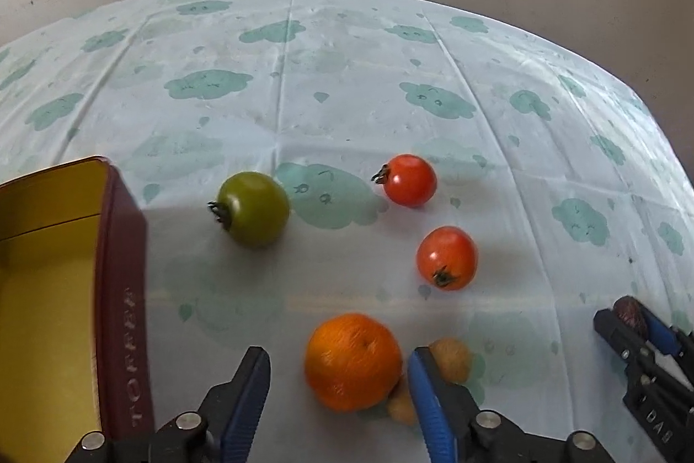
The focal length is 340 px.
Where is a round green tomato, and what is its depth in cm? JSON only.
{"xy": [252, 208], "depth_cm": 14.9}
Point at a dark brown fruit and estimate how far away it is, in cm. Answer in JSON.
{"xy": [626, 307], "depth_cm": 16.2}
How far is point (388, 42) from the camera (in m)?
0.286
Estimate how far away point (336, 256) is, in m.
0.177
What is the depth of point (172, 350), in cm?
14.4
